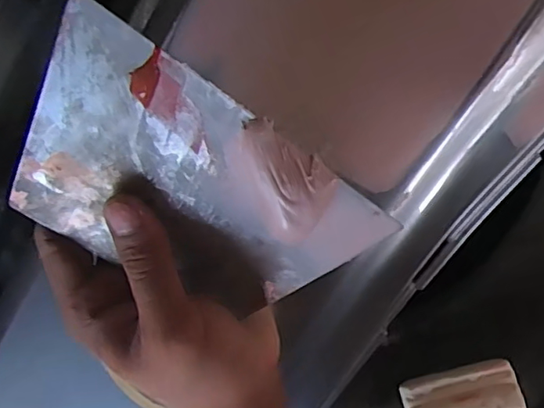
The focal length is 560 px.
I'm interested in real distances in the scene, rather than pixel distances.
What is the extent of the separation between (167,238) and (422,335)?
0.796 feet

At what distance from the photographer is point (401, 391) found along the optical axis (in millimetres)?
372

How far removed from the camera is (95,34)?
0.190 m

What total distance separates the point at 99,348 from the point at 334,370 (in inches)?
6.38

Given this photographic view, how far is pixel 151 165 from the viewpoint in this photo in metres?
0.218

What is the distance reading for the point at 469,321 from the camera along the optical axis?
0.400 m

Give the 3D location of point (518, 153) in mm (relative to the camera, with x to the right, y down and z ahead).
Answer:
(135, -28, 314)

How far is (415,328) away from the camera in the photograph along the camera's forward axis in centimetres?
40.4

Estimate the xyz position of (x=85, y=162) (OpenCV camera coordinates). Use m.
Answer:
(-0.074, -0.016, 0.219)

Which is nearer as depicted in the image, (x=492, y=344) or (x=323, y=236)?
(x=323, y=236)

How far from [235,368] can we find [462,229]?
0.540ft

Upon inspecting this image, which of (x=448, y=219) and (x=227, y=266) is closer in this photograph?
(x=227, y=266)

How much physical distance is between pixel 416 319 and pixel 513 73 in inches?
7.23

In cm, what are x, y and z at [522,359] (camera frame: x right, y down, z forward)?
(16.8, 10.5, 38.5)

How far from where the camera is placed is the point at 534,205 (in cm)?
39.1

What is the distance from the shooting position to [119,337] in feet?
0.778

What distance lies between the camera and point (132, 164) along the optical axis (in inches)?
8.62

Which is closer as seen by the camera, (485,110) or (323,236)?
(323,236)

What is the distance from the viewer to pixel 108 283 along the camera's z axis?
25.1 centimetres

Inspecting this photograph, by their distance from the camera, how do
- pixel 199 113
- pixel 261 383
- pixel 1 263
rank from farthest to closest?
pixel 1 263 → pixel 261 383 → pixel 199 113

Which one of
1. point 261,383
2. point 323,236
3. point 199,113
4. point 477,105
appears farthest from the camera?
point 477,105

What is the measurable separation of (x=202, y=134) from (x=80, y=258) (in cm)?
8.6

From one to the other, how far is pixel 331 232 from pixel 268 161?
0.041m
